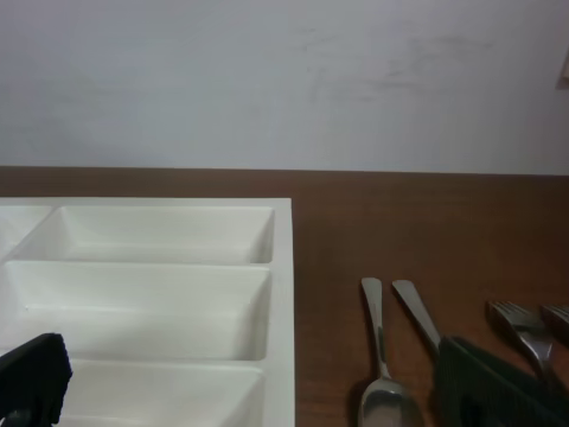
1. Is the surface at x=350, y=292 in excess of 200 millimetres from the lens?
Yes
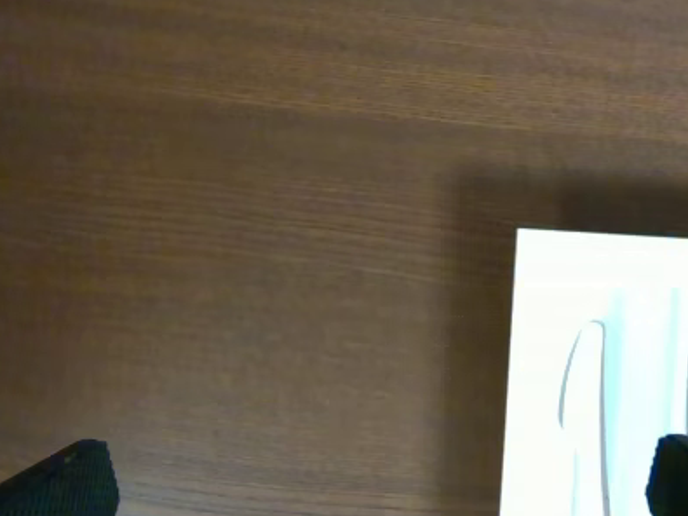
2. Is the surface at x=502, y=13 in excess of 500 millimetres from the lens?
No
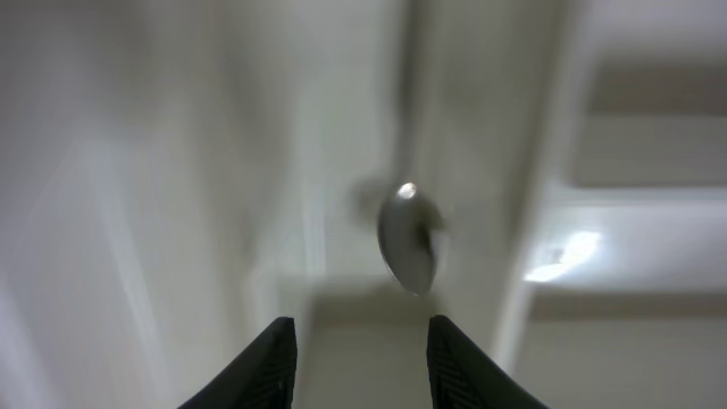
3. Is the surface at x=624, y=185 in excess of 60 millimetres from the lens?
Yes
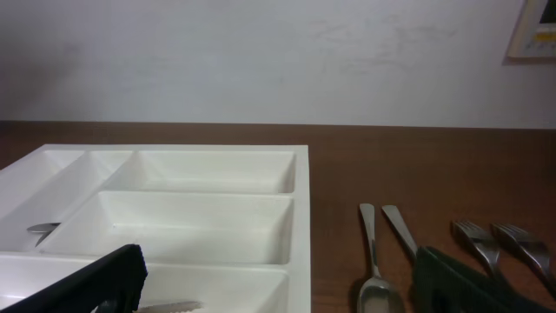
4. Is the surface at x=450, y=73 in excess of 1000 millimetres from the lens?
No
